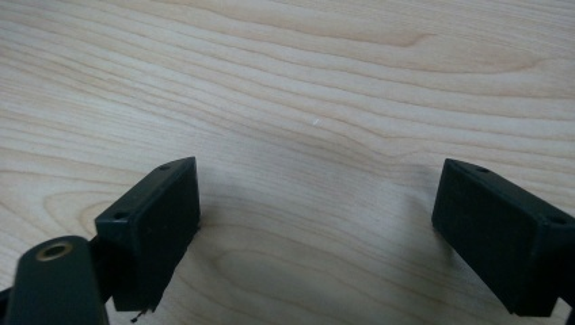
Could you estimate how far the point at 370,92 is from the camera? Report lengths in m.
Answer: 0.128 meters
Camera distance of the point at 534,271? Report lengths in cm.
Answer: 6.1 centimeters
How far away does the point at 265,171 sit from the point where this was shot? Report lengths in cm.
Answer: 11.1 centimeters
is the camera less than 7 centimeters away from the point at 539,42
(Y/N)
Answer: N
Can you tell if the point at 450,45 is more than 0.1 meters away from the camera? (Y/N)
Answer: Y
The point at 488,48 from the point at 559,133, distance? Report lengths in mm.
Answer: 50 millimeters
